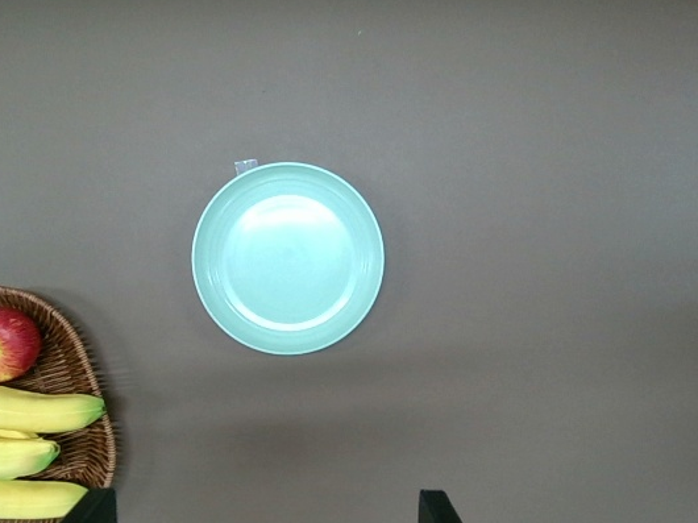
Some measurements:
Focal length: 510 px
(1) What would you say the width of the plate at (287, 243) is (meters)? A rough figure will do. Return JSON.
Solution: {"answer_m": 0.20}
